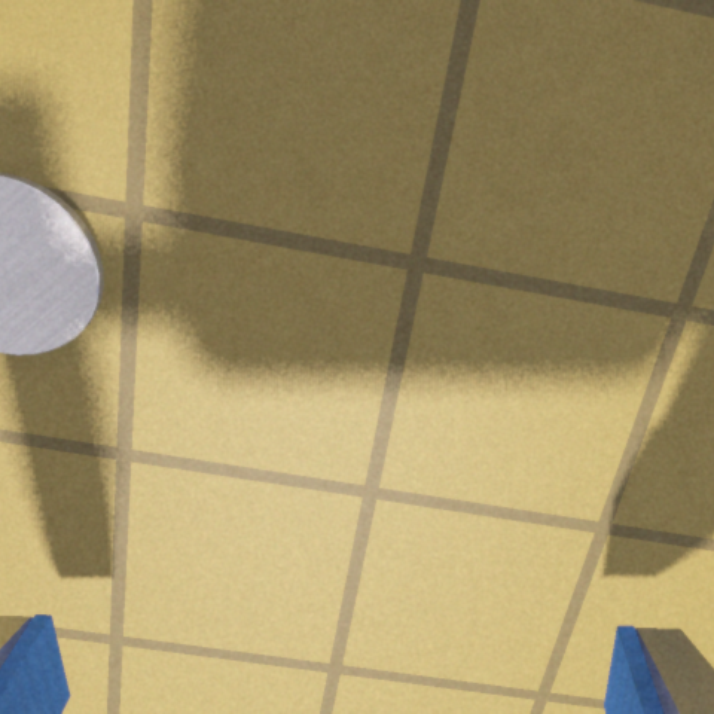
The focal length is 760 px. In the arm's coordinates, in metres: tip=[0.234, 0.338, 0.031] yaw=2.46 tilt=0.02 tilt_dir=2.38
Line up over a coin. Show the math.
Coin: at (15, 265)
Where the gripper would land: (345, 578)
Gap right in the picture ≈ -0.040 m
Gap up in the picture ≈ 0.050 m
Picture right, in the arm's axes = (cos(yaw), sin(yaw)) = (cos(2.46), sin(2.46)) = (-0.777, 0.630)
Picture up, in the arm's axes = (-sin(yaw), cos(yaw)) = (-0.630, -0.777)
Move = gap right * picture right + gap up * picture up = -0.040 * (-0.777, 0.630) + 0.050 * (-0.630, -0.777) = (0.000, -0.064) m
Goal = tip + move = (0.234, 0.338) + (0.000, -0.064) = (0.234, 0.274) m
Length of the move = sqrt(0.000^2 + (-0.064)^2) = 0.064 m
Lined up to begin with (within 0.02 m)? 0.064 >= 0.02, so no
